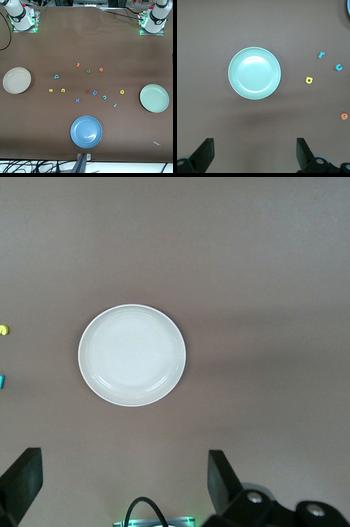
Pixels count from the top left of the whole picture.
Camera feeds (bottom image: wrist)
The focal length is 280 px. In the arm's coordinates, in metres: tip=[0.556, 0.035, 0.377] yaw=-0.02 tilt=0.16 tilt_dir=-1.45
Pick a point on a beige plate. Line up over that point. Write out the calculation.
Beige plate: pixel (131, 356)
Where the gripper would land: (133, 330)
Error right in the picture ≈ -0.005 m
Error up in the picture ≈ -0.049 m
Picture right, in the arm's axes = (cos(yaw), sin(yaw)) = (cos(-0.02), sin(-0.02)) = (1.000, -0.020)
Picture up, in the arm's axes = (-sin(yaw), cos(yaw)) = (0.020, 1.000)
Move = error right * picture right + error up * picture up = -0.005 * (1.000, -0.020) + (-0.049) * (0.020, 1.000) = (-0.006, -0.049) m
New position = tip + move = (0.556, 0.035) + (-0.006, -0.049) = (0.550, -0.014) m
Distance to move = sqrt((-0.006)^2 + (-0.049)^2) = 0.049 m
Lined up before moving (within 0.02 m)? 0.049 >= 0.02, so no
